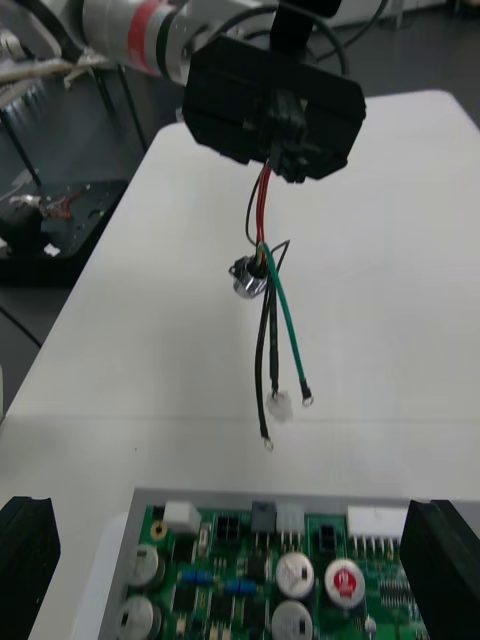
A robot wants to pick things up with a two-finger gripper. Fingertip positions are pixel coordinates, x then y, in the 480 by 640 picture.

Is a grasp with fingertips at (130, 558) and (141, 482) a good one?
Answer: No

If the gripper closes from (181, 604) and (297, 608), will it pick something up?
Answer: No

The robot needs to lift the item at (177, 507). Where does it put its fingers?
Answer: [[165, 543], [203, 500]]

